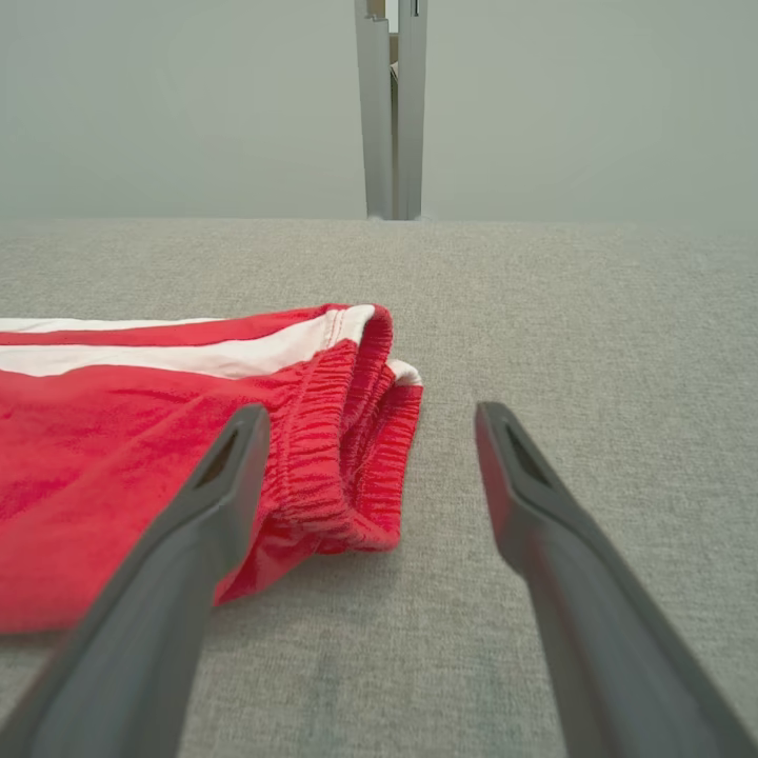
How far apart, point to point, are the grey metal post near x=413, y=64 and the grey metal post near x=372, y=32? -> approx 57 millimeters
